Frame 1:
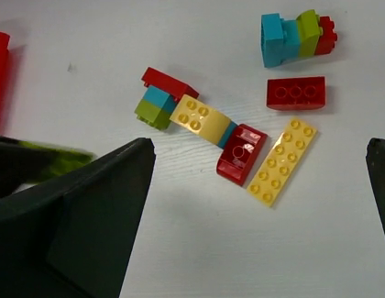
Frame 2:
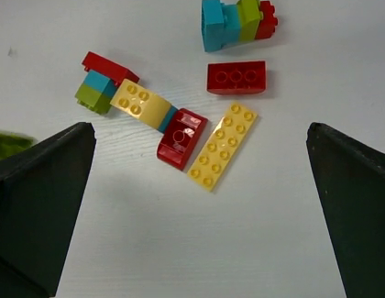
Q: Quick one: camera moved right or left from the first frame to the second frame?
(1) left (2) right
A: 2
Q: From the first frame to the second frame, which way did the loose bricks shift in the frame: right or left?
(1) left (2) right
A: 1
